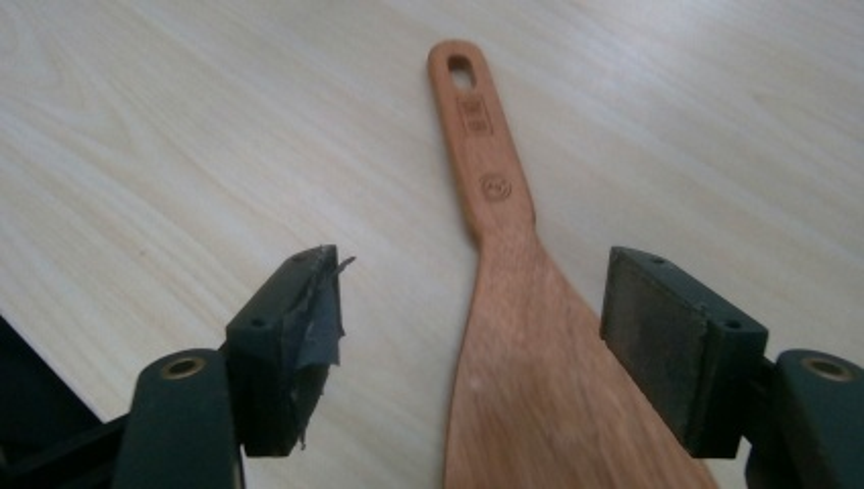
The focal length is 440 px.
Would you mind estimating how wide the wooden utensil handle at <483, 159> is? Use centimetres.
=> Around 2.4 centimetres
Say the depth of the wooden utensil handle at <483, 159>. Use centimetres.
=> Around 16.1 centimetres
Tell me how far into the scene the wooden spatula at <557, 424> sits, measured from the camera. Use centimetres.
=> Around 12.5 centimetres
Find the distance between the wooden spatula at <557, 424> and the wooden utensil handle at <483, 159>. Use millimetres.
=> Around 91 millimetres
